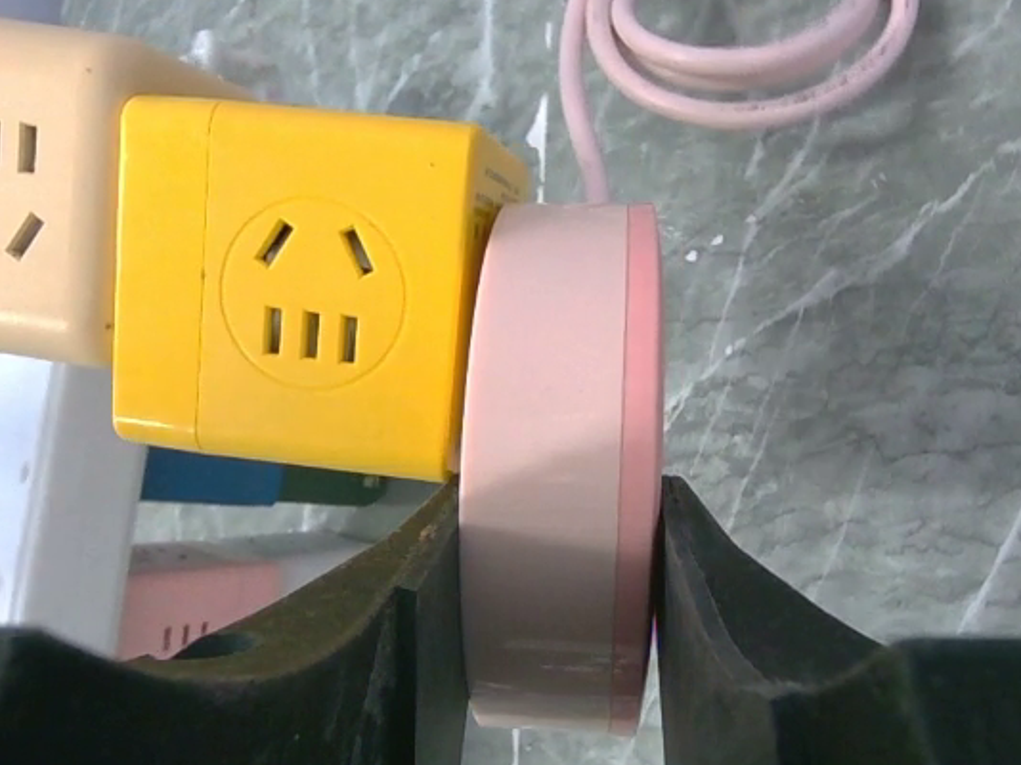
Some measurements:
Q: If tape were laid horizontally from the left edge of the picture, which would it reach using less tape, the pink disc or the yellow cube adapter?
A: the yellow cube adapter
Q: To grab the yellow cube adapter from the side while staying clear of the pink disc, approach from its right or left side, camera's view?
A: left
